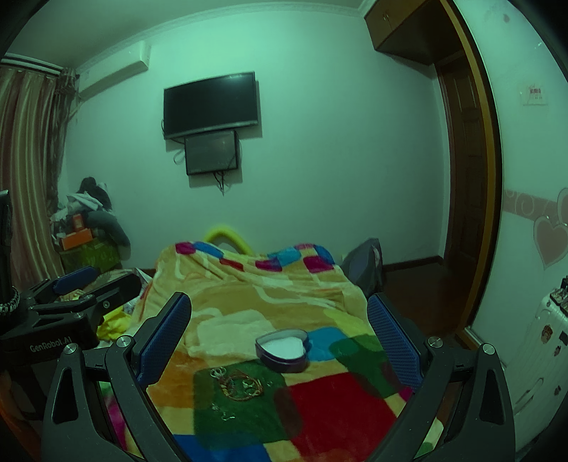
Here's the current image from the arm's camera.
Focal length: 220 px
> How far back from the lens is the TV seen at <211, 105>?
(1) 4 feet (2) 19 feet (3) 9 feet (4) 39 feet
1
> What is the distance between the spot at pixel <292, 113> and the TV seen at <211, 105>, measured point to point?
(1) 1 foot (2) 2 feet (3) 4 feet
2
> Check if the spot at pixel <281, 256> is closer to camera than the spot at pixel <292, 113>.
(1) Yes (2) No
1
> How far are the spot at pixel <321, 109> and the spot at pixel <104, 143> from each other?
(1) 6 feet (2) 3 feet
1
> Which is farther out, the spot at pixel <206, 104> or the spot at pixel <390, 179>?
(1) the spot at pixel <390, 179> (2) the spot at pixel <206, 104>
1
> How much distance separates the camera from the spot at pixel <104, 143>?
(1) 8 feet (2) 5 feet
2
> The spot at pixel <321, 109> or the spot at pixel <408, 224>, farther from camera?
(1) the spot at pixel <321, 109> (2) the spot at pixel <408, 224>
2
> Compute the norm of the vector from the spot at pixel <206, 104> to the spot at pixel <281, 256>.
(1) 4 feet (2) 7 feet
1
